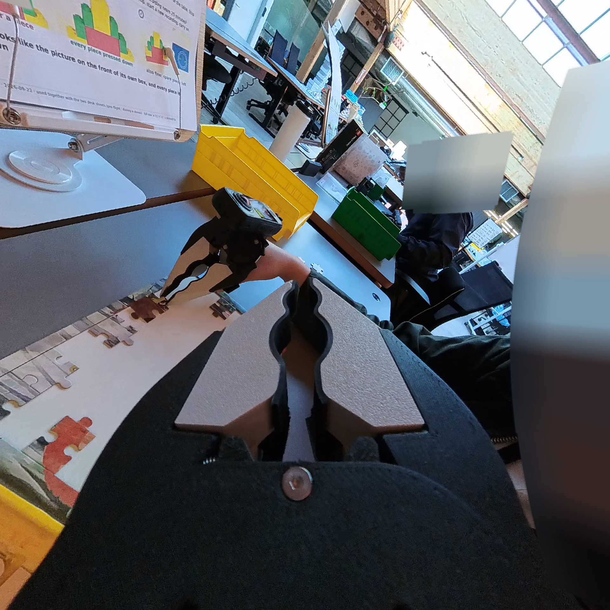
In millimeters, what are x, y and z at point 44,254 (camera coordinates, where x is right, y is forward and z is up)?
(-306, 301, 59)

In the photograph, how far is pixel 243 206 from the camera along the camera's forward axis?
27.1 centimetres

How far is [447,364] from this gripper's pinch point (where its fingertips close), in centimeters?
37.7

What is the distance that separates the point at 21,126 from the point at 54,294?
0.521ft

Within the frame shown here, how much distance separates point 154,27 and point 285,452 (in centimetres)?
54.1

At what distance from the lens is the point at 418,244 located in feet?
3.91

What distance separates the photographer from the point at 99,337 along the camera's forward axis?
0.931 feet

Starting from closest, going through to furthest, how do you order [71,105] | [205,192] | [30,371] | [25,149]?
[30,371] < [71,105] < [25,149] < [205,192]

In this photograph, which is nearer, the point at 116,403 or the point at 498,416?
the point at 116,403

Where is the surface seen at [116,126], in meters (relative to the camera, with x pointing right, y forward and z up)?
(-0.215, 0.291, 0.203)

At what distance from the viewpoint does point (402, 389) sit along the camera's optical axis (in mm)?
73

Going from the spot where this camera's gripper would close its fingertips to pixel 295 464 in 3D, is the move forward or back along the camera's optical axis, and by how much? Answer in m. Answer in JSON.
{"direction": "back", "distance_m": 0.100}

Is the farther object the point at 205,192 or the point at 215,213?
the point at 205,192

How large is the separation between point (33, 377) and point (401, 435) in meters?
0.32

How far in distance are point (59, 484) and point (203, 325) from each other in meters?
0.21

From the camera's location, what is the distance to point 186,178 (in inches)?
22.76

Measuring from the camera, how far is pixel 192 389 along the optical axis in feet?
0.24

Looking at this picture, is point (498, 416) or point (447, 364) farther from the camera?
point (447, 364)

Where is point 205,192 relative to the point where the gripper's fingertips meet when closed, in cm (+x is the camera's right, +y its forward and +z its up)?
(-23.7, 45.6, 25.4)

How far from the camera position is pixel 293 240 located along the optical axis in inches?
28.30

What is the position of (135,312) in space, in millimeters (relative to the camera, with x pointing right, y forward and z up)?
(-215, 325, -9)

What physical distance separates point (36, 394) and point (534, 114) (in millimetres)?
6747

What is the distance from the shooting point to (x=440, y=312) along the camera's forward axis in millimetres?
1310

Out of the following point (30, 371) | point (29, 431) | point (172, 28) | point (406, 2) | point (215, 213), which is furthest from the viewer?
point (406, 2)

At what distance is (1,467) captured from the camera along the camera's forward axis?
192mm

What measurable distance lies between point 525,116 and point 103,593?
6708 mm

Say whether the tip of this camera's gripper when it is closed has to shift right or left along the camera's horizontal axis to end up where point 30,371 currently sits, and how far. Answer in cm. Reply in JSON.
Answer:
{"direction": "left", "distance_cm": 25.0}
